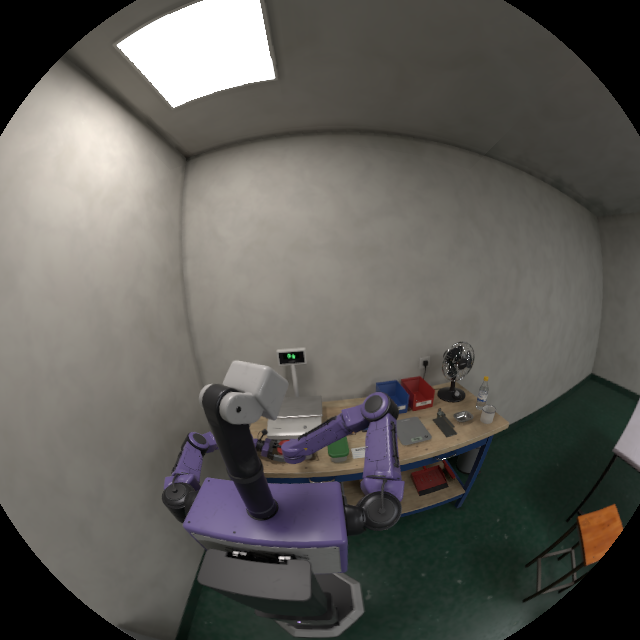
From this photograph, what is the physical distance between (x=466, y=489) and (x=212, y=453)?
6.248 feet

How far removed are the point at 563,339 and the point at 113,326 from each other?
391.1 cm

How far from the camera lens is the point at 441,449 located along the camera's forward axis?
2.739 feet

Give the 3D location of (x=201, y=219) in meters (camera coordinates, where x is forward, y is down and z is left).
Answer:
(1.254, -0.681, 0.803)

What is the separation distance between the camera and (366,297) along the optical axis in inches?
53.91

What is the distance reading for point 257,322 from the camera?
1.38 metres

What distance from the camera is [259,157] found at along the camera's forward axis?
1.19 metres

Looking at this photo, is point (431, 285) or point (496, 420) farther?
point (431, 285)

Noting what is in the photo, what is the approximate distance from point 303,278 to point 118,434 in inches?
51.60

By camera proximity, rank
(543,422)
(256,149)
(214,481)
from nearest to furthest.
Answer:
(214,481), (256,149), (543,422)

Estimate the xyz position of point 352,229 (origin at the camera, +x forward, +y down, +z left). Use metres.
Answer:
(1.297, -0.563, -0.202)

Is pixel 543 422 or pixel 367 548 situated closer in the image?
pixel 367 548

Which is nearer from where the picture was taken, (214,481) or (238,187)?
(214,481)

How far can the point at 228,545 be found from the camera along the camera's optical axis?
250 mm

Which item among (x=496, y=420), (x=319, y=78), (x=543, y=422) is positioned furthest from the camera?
(x=543, y=422)

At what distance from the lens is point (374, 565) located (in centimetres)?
75.8

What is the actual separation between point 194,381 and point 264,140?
1765mm

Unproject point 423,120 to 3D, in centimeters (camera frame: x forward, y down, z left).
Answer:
(94.4, -133.6, -69.3)

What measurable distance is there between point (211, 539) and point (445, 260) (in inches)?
69.24

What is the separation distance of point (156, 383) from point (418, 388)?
5.450 ft

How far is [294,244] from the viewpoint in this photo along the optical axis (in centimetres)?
130.5

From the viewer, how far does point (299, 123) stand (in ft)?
3.44

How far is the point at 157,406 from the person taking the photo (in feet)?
2.97
